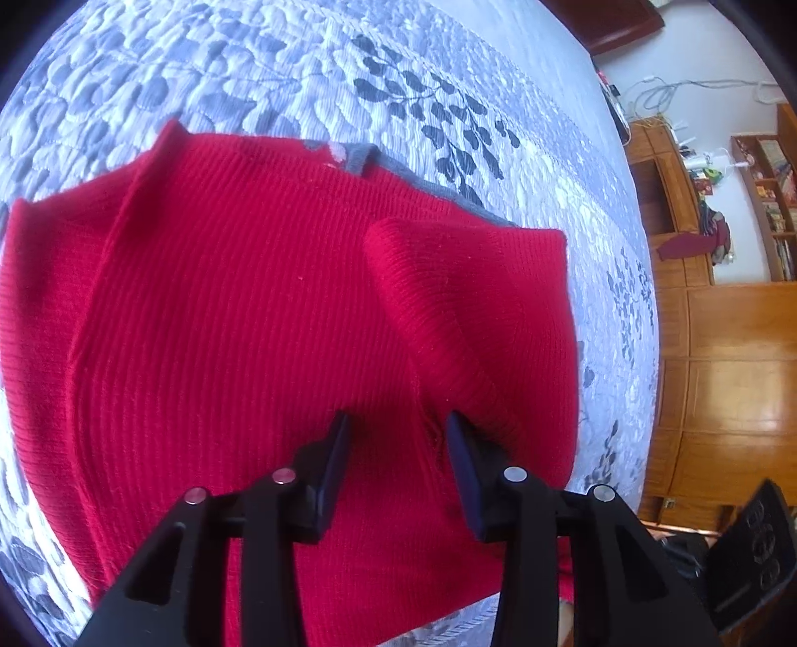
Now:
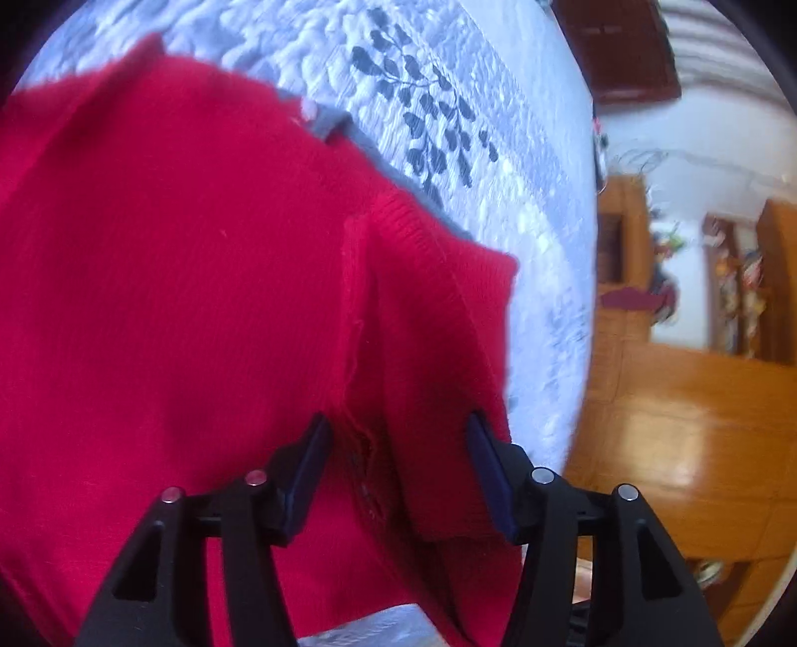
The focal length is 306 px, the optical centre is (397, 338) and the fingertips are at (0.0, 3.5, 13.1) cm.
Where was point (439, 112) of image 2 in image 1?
[452, 116]
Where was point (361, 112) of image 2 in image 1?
[383, 139]
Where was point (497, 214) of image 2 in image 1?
[535, 197]
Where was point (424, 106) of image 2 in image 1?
[437, 114]
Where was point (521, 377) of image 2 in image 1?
[594, 348]
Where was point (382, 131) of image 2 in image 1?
[407, 150]
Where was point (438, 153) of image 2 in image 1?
[464, 155]
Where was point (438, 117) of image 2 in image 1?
[452, 121]
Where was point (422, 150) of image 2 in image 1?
[448, 157]
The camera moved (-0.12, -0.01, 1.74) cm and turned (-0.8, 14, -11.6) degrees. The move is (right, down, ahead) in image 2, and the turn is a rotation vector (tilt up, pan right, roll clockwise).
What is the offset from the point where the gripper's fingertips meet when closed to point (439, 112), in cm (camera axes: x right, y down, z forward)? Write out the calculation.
In image 1: (452, 116)
Lens distortion: too large to triangulate
Depth ≈ 19.4 cm
Right of the camera ≈ 3.3 cm
Down from the camera ≈ -18.1 cm
From the fingertips = (right, down, depth) − fingertips = (3.3, -18.1, 19.4) − (0.0, 3.5, 13.1) = (3.3, -21.6, 6.3) cm
Is that point where the fingertips would close? no
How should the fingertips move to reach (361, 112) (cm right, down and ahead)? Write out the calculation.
In image 1: (383, 139)
Lens distortion: too large to triangulate
Depth ≈ 14.4 cm
Right of the camera ≈ -2.2 cm
Down from the camera ≈ -13.4 cm
From the fingertips = (right, down, depth) − fingertips = (-2.2, -13.4, 14.4) − (0.0, 3.5, 13.1) = (-2.2, -16.9, 1.3) cm
Is that point where the fingertips would close? no
